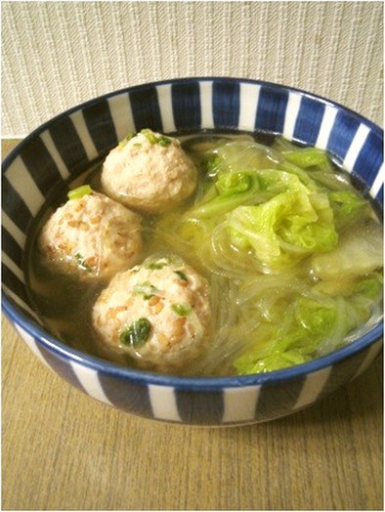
**Depth check: which is nearer the camera, the chicken meatball located at (155,314) or the surface at (338,200)?**
The chicken meatball located at (155,314)

**depth of the napa cabbage leaf located at (313,328)
Measure in cm.**
29.2 centimeters

**How far does the chopped green onion located at (136,333) lie from the point of view of this shot? Measure in cm.**
28.1 centimeters

**If you measured straight from the chopped green onion located at (136,333) to the chicken meatball located at (155,314) with a ruler, what would you get? Measure in cm.**
0.9 centimeters

**In this picture, how far from the camera is the surface at (382,389)? Measure in cm.**
30.3 centimeters

